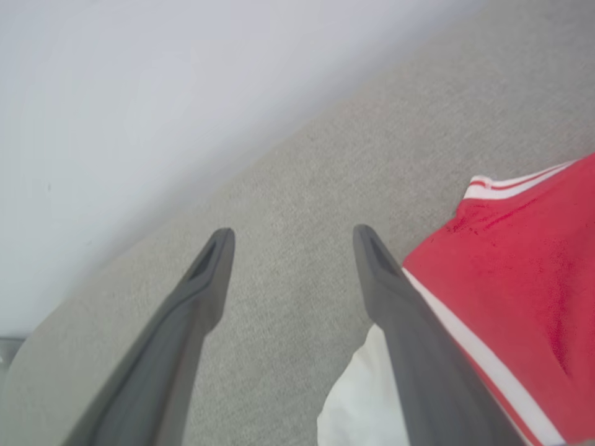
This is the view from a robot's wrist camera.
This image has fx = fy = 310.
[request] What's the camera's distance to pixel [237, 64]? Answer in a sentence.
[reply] Looking through the camera, pixel [237, 64] is about 0.385 meters away.
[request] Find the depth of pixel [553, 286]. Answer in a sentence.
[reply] Pixel [553, 286] has a depth from the camera of 0.170 meters.
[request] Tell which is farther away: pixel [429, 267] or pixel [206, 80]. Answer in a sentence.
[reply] Ranking pixel [429, 267] and pixel [206, 80] by depth, the farther comes out as pixel [206, 80].
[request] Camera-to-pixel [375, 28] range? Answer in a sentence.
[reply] The range from the camera to pixel [375, 28] is 0.431 meters.
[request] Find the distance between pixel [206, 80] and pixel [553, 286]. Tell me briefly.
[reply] Straight-line distance, pixel [206, 80] to pixel [553, 286]: 0.408 meters.
